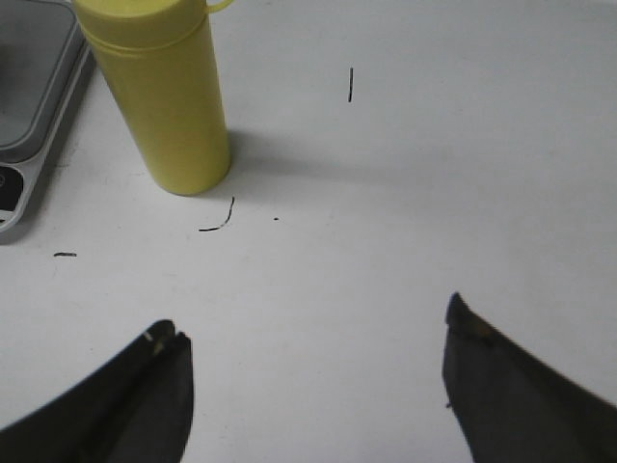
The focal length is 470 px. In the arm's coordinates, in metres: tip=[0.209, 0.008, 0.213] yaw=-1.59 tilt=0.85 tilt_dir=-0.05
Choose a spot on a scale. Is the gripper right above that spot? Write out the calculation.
Scale: at (45, 57)
Going straight down, the gripper lands at: (305, 427)
Gap right in the picture ~ -0.194 m
Gap up in the picture ~ 0.252 m
Picture right, in the arm's axes = (cos(yaw), sin(yaw)) = (cos(-1.59), sin(-1.59)) = (-0.019, -1.000)
Picture up, in the arm's axes = (-sin(yaw), cos(yaw)) = (1.000, -0.019)
Move = gap right * picture right + gap up * picture up = -0.194 * (-0.019, -1.000) + 0.252 * (1.000, -0.019) = (0.256, 0.189) m
Goal = tip + move = (0.209, 0.008) + (0.256, 0.189) = (0.465, 0.197) m
Distance to move = sqrt(0.256**2 + 0.189**2) = 0.318 m
Lined up (within 0.02 m)? 0.318 >= 0.02, so no
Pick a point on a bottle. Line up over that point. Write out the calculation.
Bottle: at (150, 45)
Going straight down, the gripper lands at: (305, 427)
Gap right in the picture ~ -0.074 m
Gap up in the picture ~ 0.155 m
Picture right, in the arm's axes = (cos(yaw), sin(yaw)) = (cos(-1.59), sin(-1.59)) = (-0.019, -1.000)
Picture up, in the arm's axes = (-sin(yaw), cos(yaw)) = (1.000, -0.019)
Move = gap right * picture right + gap up * picture up = -0.074 * (-0.019, -1.000) + 0.155 * (1.000, -0.019) = (0.156, 0.071) m
Goal = tip + move = (0.209, 0.008) + (0.156, 0.071) = (0.365, 0.079) m
Distance to move = sqrt(0.156**2 + 0.071**2) = 0.171 m
Lined up already (within 0.02 m)? 0.171 >= 0.02, so no
